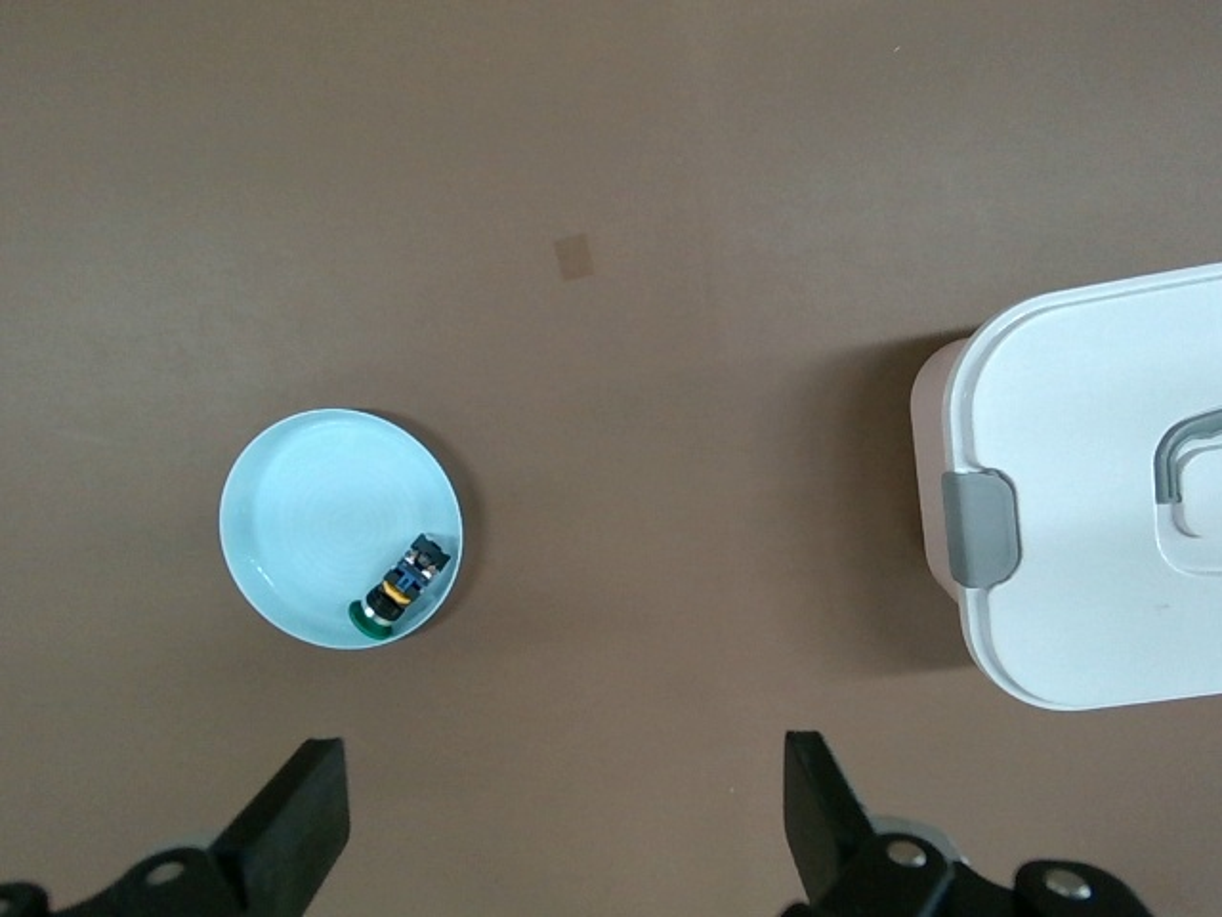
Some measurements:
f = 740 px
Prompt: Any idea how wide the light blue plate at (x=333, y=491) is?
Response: It's about 18.5 cm across.

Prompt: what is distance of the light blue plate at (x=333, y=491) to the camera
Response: The camera is 56.6 cm from the light blue plate at (x=333, y=491).

